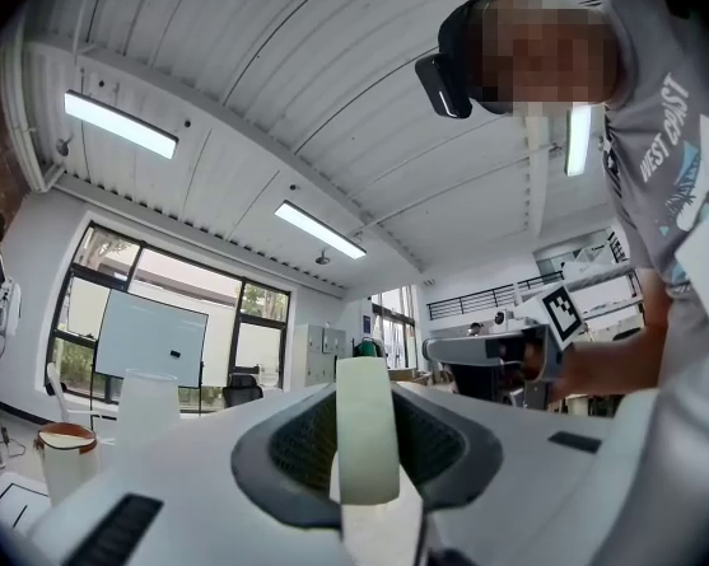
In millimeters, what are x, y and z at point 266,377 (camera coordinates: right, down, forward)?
(-1219, 1295, 2351)

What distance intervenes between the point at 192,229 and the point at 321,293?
104.65 inches

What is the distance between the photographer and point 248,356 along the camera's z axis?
280.7cm

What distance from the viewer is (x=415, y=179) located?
1794 mm

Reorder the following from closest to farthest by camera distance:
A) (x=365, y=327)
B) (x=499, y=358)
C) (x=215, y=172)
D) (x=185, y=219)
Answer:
(x=499, y=358) → (x=215, y=172) → (x=185, y=219) → (x=365, y=327)

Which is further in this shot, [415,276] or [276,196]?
[415,276]

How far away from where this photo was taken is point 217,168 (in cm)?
153.3

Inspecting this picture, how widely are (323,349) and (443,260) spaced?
8.491 feet

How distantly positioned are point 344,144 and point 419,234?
1.64 metres

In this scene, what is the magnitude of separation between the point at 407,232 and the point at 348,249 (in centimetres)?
92.1

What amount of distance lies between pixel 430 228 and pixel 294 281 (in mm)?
2607

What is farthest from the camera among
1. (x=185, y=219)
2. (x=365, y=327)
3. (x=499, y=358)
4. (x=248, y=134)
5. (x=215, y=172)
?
(x=365, y=327)

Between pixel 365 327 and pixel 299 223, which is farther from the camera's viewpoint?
pixel 365 327

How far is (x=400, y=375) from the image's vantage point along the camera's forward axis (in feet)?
11.81

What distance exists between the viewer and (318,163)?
64.14 inches

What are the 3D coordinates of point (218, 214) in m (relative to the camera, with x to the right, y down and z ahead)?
(-1.752, -0.900, 2.121)

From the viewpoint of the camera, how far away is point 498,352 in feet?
0.52

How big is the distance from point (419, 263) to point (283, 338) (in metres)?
2.86

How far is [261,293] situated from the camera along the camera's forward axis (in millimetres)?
3334

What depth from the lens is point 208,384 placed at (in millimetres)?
2252

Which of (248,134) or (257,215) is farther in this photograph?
(257,215)

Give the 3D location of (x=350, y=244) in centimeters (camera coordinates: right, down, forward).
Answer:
(-4.5, -45.0, 223.2)

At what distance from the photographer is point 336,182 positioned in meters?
1.84
